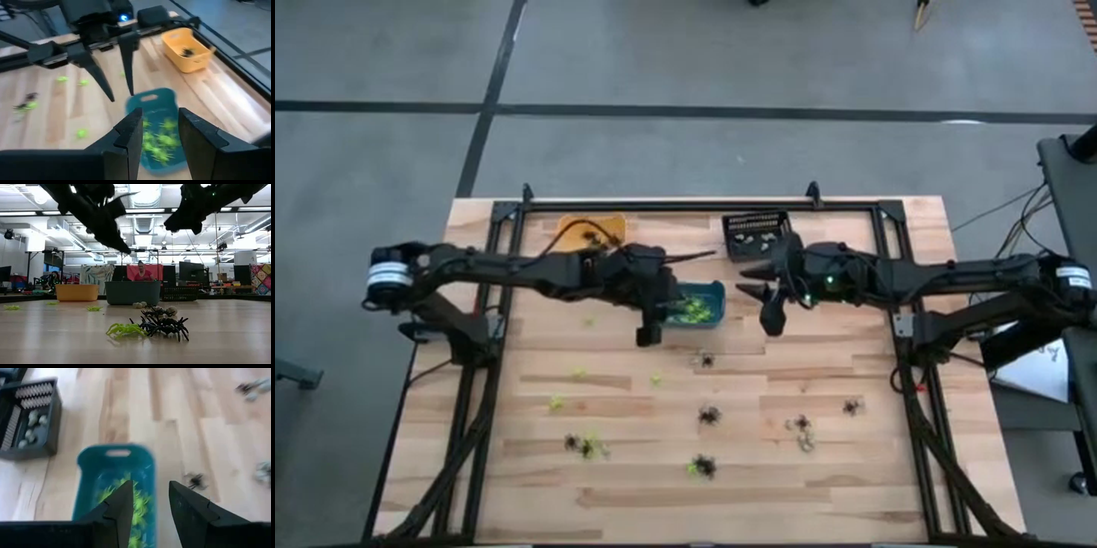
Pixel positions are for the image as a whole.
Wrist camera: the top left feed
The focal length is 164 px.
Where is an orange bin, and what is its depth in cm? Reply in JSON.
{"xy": [200, 59], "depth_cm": 42.5}
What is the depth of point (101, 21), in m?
0.206
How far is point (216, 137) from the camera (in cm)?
6.7
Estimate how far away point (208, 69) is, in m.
0.459
